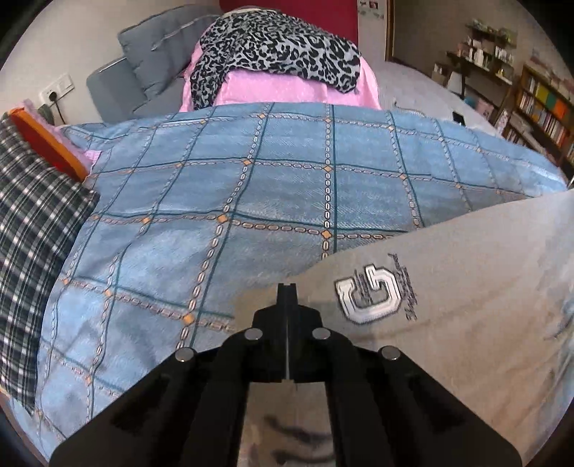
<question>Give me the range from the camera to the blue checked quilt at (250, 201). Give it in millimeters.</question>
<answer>293</answer>
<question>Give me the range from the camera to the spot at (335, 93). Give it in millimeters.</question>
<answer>670</answer>
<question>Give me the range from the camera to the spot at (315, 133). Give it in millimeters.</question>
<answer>369</answer>
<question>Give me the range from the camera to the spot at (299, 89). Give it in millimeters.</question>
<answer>649</answer>
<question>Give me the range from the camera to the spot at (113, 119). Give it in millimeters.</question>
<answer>646</answer>
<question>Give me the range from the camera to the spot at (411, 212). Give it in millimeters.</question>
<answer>278</answer>
